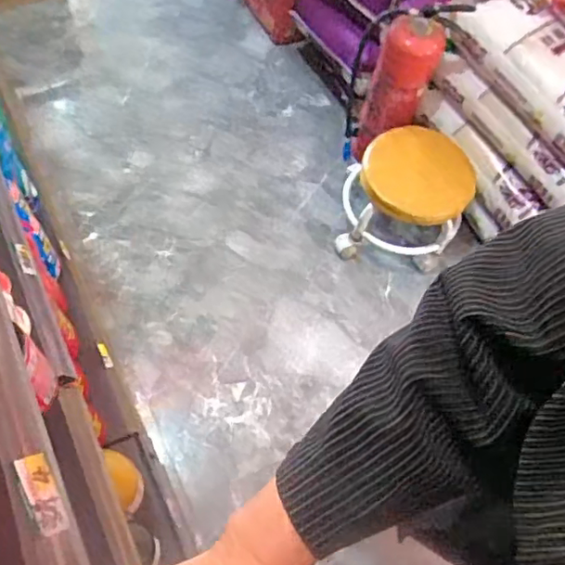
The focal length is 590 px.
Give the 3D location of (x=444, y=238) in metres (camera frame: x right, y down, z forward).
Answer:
(0.373, -0.100, 1.392)

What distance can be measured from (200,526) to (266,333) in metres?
0.434

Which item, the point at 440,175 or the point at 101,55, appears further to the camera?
the point at 101,55

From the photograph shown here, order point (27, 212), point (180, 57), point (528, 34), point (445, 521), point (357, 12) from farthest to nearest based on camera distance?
point (180, 57) → point (357, 12) → point (528, 34) → point (27, 212) → point (445, 521)

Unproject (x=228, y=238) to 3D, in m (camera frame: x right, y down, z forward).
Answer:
(-0.132, -0.106, 1.424)

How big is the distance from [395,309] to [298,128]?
56.8 cm

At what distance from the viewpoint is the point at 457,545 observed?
0.328 metres

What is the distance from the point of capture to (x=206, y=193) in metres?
1.496

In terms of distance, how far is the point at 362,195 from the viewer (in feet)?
4.906

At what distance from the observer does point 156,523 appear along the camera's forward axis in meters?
0.904

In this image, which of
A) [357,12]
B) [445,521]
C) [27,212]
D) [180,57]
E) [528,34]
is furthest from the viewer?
[180,57]

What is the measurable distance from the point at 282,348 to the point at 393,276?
339 millimetres

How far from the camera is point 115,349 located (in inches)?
49.36

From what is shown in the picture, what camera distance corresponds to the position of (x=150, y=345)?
1.277m

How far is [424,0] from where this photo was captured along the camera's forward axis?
4.473 feet

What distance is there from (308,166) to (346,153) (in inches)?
4.09

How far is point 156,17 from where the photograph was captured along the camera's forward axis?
1.776 m

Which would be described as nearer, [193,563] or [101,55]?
[193,563]

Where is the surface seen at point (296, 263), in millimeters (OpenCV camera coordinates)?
(32, -44, 1417)

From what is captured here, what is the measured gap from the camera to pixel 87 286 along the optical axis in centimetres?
131.2

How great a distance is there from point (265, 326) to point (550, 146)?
694 mm

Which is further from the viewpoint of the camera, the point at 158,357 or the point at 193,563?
the point at 158,357

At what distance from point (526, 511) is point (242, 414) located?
95.7cm
